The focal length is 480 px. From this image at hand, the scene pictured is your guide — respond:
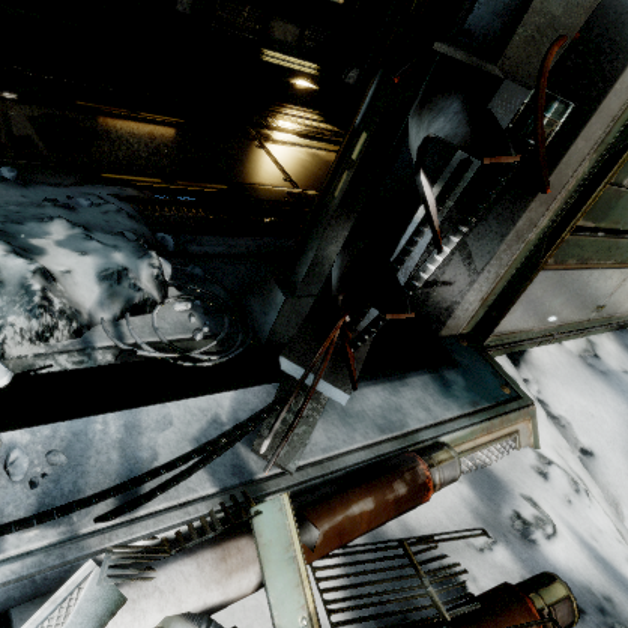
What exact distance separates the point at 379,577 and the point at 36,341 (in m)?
2.13

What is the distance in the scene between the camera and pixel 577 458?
4.20 metres

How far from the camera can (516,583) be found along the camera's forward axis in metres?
2.66

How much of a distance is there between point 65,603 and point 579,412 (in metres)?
4.26

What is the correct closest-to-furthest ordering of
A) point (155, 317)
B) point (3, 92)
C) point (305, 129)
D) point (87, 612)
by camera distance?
1. point (87, 612)
2. point (155, 317)
3. point (3, 92)
4. point (305, 129)

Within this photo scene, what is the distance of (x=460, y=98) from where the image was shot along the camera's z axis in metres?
1.51

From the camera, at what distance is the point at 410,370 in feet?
11.7

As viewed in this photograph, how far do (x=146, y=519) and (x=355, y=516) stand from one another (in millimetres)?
987

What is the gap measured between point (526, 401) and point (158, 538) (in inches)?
113

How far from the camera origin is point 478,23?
6.11 feet

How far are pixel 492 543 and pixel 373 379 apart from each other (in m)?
1.14

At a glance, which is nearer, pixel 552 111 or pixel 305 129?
pixel 552 111

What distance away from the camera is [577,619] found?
8.59 feet

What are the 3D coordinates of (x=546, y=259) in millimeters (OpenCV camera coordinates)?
(1788, -441, 3653)

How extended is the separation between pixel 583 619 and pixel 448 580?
0.76 meters

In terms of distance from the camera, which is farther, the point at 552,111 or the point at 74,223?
the point at 74,223

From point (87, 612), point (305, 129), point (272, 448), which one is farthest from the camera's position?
point (305, 129)

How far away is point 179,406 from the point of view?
2597 millimetres

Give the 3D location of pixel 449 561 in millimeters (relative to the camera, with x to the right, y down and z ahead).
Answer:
(747, 1321, 2834)

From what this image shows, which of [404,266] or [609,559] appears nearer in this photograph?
[404,266]

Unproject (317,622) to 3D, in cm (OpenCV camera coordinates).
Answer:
(2, 129, 225)

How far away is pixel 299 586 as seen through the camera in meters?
2.24

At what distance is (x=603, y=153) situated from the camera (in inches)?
126
